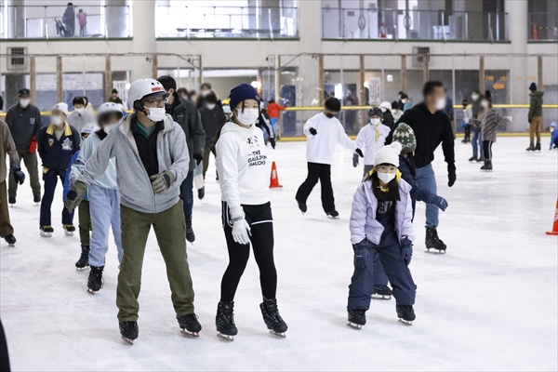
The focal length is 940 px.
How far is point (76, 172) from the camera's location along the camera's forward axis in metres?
6.59

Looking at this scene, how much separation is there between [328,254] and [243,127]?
12.2ft

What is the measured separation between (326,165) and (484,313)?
212 inches

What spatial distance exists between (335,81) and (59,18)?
11086mm

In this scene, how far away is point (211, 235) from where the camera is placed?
34.0 ft

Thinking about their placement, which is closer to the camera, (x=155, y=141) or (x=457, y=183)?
(x=155, y=141)

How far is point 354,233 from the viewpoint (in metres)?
5.86

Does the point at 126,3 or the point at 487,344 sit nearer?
the point at 487,344

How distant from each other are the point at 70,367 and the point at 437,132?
7.96 ft

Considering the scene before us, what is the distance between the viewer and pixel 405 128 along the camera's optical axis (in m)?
6.37

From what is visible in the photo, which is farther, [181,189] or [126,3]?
[126,3]

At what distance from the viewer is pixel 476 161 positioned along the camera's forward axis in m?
21.1

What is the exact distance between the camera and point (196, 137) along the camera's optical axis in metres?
8.74

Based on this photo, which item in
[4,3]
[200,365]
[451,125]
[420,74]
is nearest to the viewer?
[420,74]

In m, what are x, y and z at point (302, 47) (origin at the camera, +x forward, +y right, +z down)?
(33.72, 0.85, -4.93)

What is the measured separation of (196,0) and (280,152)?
8.33m

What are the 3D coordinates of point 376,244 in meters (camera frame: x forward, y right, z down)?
(5.95, 0.61, 0.37)

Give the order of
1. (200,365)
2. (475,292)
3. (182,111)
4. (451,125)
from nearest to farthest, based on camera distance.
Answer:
(451,125) → (200,365) → (475,292) → (182,111)

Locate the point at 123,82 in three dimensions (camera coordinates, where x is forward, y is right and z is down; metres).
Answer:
(30.20, -4.98, -3.32)

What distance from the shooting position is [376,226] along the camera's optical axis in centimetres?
590

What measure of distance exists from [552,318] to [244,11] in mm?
27884

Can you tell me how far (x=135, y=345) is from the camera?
569cm

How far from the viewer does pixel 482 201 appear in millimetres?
13492
